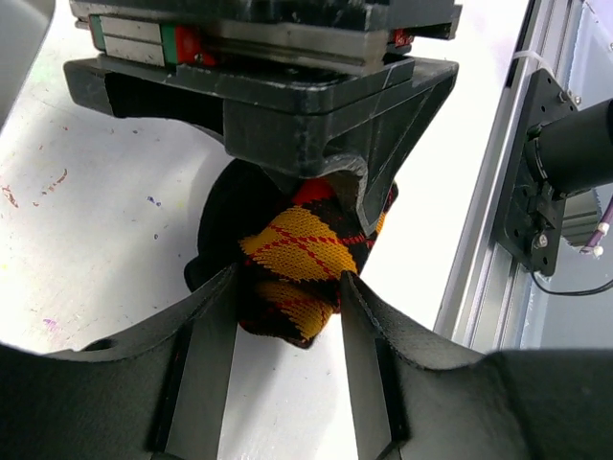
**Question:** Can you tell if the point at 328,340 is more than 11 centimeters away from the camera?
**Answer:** yes

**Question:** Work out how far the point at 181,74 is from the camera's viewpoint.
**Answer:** 7.3 centimeters

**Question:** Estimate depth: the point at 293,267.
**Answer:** 14.5 centimeters

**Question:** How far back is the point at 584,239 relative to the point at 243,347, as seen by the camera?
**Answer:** 18.1 centimeters

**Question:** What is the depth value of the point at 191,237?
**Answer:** 17.4 centimeters

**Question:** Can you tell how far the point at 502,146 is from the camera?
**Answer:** 31.4 centimeters

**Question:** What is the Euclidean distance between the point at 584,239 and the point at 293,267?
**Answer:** 34.8 centimeters

